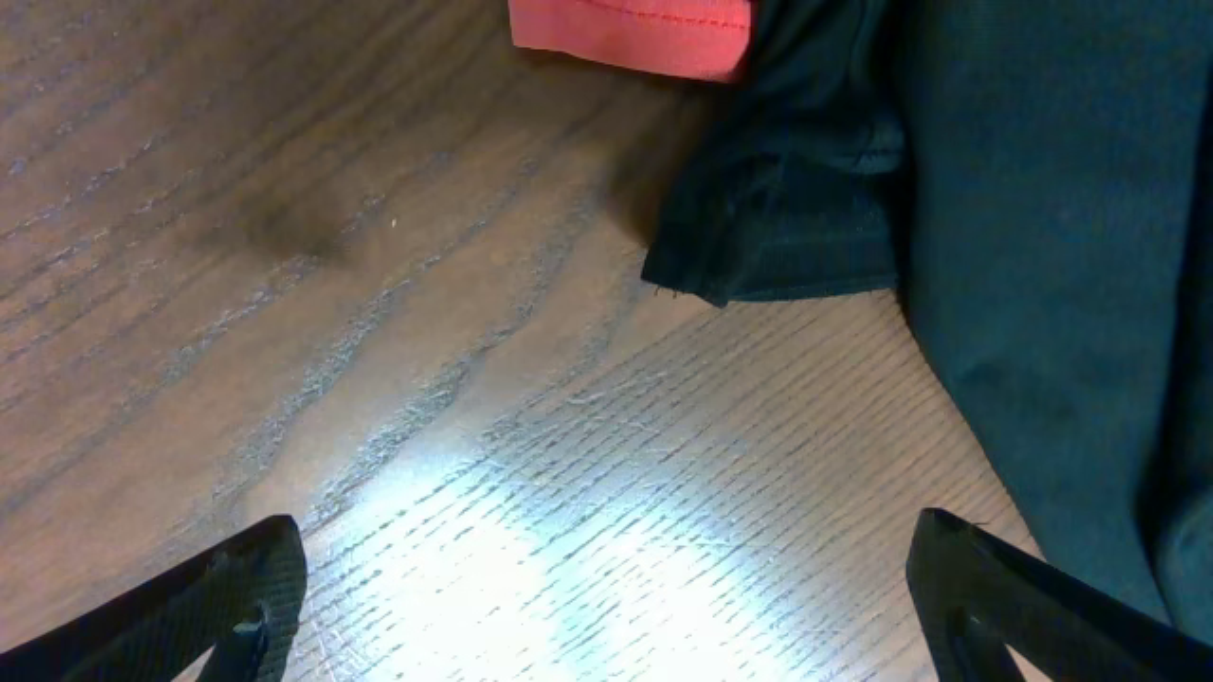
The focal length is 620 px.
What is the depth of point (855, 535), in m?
0.20
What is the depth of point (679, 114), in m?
0.16
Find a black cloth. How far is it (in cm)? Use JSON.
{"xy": [1050, 97], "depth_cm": 14.4}
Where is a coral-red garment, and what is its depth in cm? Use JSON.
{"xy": [664, 36], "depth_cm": 14.0}
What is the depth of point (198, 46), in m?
0.14
